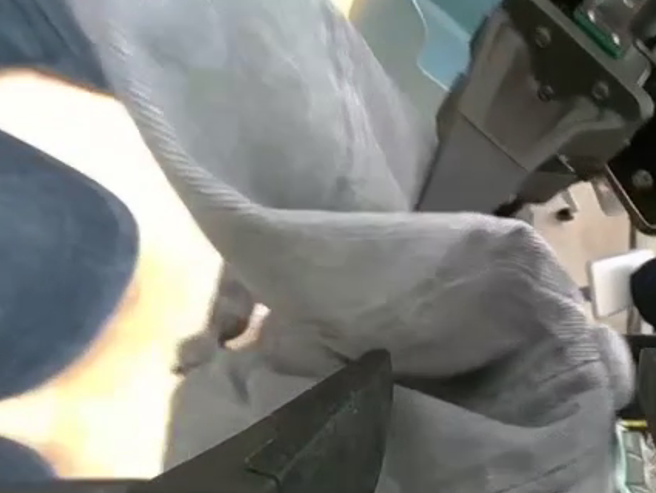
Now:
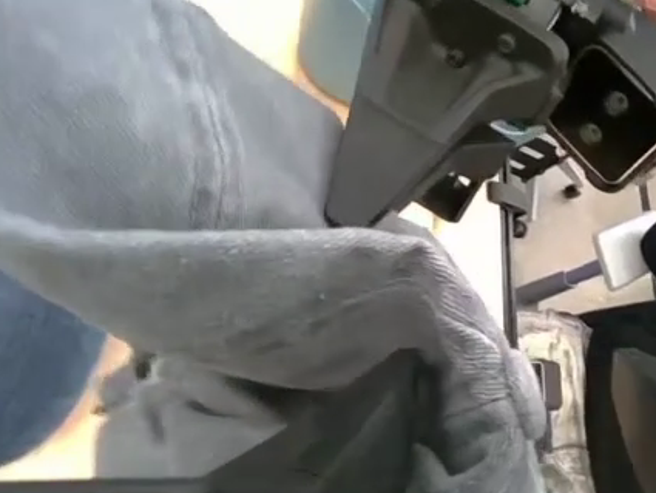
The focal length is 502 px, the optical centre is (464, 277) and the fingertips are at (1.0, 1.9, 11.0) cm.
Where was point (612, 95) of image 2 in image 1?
out of view
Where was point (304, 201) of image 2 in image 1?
[403, 204]
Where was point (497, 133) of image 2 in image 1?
[563, 166]
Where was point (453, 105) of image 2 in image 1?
[542, 138]
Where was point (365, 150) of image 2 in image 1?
[461, 167]
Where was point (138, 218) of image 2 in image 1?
[288, 199]
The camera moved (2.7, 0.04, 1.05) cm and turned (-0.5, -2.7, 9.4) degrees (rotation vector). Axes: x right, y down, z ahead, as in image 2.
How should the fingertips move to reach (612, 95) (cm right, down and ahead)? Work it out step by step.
In image 1: out of view, so can't triangulate
Depth ≈ 17.6 cm
Right of the camera = (x − centre x) × depth ÷ focal length = (612 − 464) × 17.6 ÷ 502 = 5.2 cm
Down from the camera = (y − centre y) × depth ÷ focal length = (95 − 277) × 17.6 ÷ 502 = -6.4 cm
Offset = (right, down, depth) − fingertips = (5.2, -6.4, 17.6) − (1.0, 1.9, 11.0) = (4.2, -8.3, 6.6) cm
Would the fingertips close on that exact spot? no
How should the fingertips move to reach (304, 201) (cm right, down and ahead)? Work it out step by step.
In image 1: (403, 204)
Lens distortion: small
Corrected for the turn = (403, 204) rotated by (0.5, 2.7, -9.4) degrees = (415, 209)
Parallax in x = 415 − 304 = 111 px
Pixels from centre = 415 − 464 = -49 px
Depth = (focal length × move right − pixels from centre × move ahead) ÷ parallax = (502 × 2.7 − (-49) × 1.05) ÷ 111 = (1355.4 − (-51.45)) ÷ 111 = 1406.85 ÷ 111 = 12.7 cm
Right of the camera = (x − centre x) × depth ÷ focal length = (304 − 464) × 12.7 ÷ 502 = -4.0 cm
Down from the camera = (y − centre y) × depth ÷ focal length = (201 − 277) × 12.7 ÷ 502 = -1.9 cm
Offset = (right, down, depth) − fingertips = (-4.0, -1.9, 12.7) − (1.0, 1.9, 11.0) = (-5.0, -3.8, 1.7) cm
Would the fingertips close on that exact spot? no
